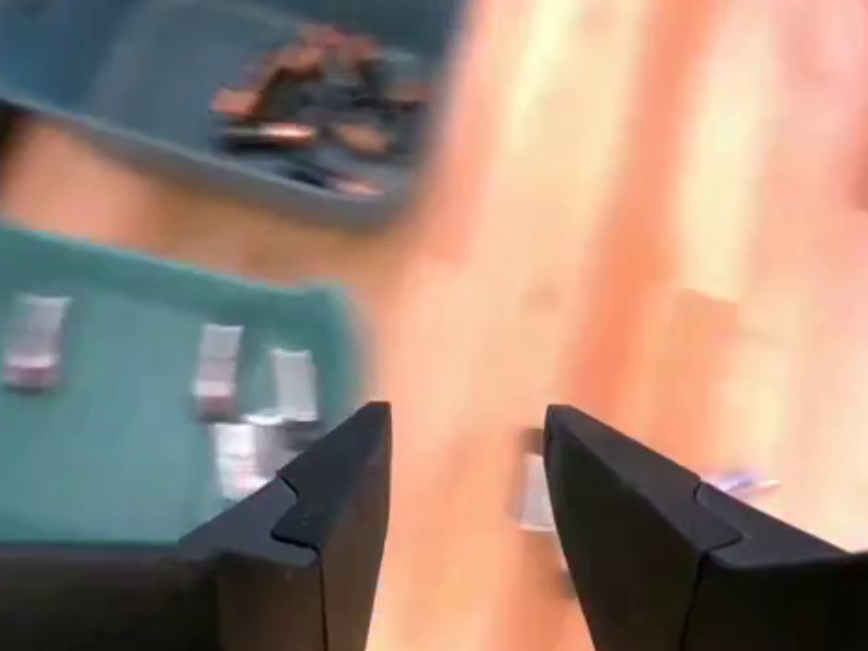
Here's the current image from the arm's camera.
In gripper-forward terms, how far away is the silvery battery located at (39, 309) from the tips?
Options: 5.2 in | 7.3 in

7.3 in

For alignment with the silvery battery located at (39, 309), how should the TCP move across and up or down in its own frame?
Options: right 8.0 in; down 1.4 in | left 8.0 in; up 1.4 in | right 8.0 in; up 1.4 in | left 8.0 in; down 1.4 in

left 8.0 in; down 1.4 in

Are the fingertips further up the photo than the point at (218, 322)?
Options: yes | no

no

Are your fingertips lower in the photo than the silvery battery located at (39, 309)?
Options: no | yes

yes

